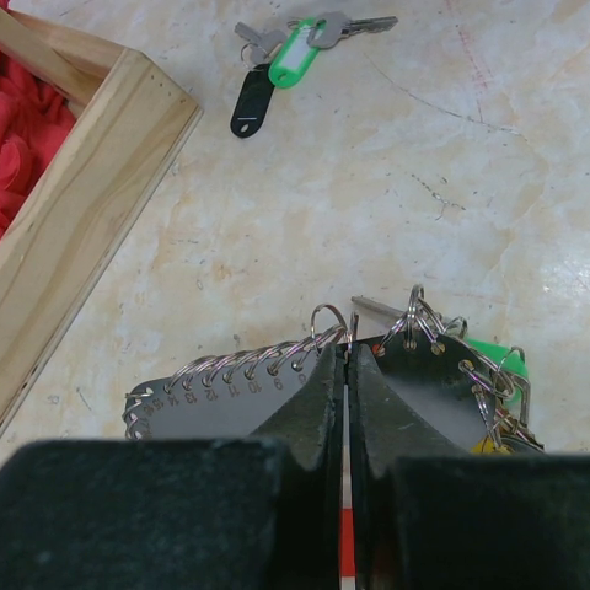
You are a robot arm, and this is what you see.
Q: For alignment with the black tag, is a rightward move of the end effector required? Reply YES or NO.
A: NO
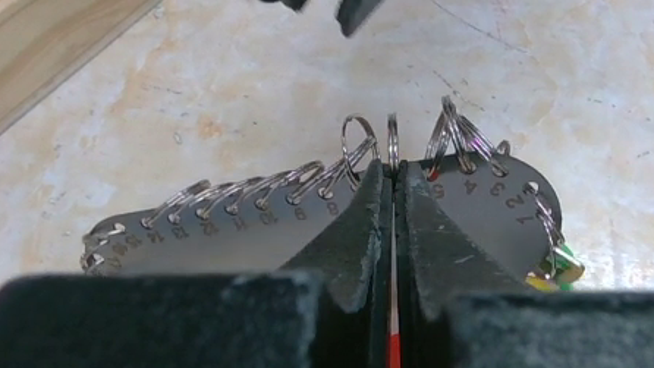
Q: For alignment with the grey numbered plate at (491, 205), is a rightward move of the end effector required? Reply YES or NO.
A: YES
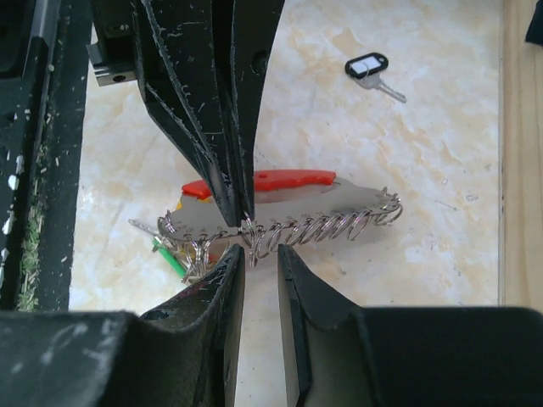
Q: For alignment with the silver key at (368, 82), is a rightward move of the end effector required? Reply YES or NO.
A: YES
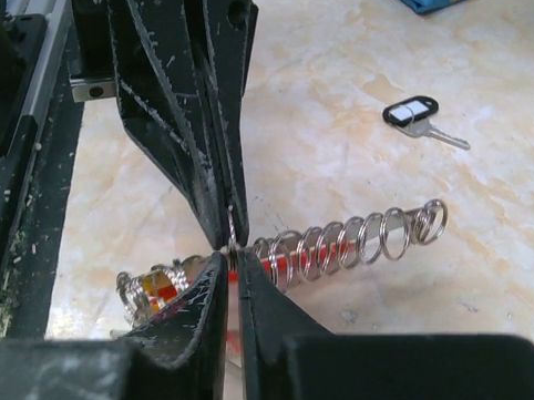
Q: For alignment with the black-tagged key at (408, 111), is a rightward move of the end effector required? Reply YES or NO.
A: YES
